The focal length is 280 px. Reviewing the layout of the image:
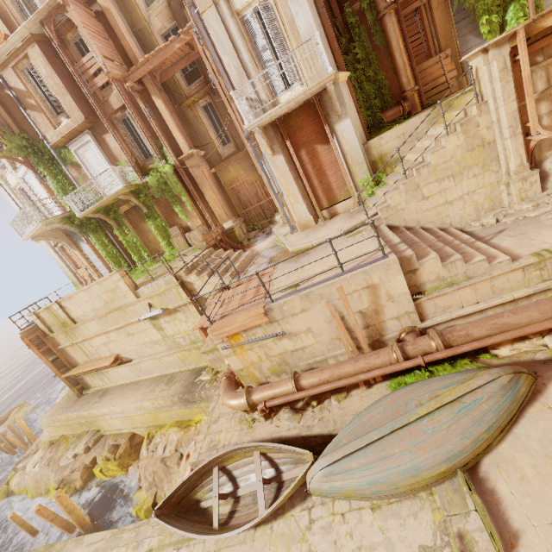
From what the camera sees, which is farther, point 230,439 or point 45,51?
point 45,51

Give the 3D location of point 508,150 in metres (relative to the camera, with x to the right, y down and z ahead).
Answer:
(6.56, -3.54, 7.79)

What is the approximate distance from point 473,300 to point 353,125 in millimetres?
7188

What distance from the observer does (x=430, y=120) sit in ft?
32.3

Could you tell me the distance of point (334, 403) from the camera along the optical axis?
7.82m

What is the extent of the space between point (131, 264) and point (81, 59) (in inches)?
430

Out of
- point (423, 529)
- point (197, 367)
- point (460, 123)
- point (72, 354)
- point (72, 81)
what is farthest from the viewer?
point (72, 354)

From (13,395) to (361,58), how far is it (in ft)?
185

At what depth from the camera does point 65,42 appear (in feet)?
45.4

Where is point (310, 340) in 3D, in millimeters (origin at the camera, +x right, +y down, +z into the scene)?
(939, 1771, 7605)

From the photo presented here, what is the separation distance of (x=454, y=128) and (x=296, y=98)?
491 centimetres

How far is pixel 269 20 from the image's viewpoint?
31.8ft

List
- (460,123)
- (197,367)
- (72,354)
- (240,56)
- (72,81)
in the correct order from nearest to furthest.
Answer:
(460,123) < (240,56) < (197,367) < (72,81) < (72,354)

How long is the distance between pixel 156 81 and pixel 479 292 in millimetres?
16728

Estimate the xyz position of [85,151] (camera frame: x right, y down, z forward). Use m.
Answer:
(-10.80, -7.08, 15.68)

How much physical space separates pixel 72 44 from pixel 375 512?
877 inches

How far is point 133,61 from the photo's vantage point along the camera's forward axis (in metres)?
13.5

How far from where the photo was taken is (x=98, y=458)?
13.6m

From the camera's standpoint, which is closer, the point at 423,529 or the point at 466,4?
the point at 423,529

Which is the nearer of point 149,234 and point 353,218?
point 353,218

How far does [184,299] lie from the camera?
38.9ft

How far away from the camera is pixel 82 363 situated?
53.9 feet

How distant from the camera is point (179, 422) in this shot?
12.3 m
